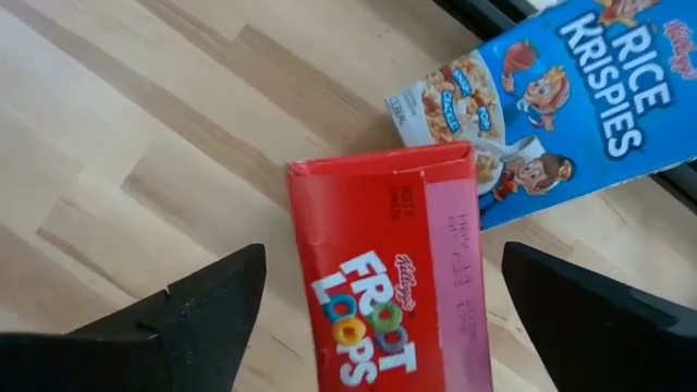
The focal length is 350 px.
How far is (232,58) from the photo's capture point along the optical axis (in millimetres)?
191

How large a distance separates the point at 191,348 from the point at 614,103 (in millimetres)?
165

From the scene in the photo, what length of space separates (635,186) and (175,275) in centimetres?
27.4

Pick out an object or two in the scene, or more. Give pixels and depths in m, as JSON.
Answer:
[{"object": "red cereal box", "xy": [393, 271], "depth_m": 0.078}, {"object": "blue box", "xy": [566, 98], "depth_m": 0.141}]

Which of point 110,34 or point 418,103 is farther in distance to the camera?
point 110,34

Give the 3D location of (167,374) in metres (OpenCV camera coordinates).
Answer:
(-0.032, 0.030, 0.060)

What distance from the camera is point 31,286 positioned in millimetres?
193

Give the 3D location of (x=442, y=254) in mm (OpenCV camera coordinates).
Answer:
(19, 13, 79)

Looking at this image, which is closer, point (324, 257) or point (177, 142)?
point (324, 257)

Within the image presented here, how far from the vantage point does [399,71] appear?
0.646 feet

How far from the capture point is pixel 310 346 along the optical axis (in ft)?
0.677

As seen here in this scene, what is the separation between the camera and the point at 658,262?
0.216 m

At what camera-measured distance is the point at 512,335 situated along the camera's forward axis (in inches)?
8.40

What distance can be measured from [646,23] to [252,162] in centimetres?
18.3

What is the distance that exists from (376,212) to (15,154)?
220 millimetres

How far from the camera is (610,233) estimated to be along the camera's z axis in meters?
0.212

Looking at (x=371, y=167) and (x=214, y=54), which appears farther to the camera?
(x=214, y=54)

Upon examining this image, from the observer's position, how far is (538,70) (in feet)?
0.461
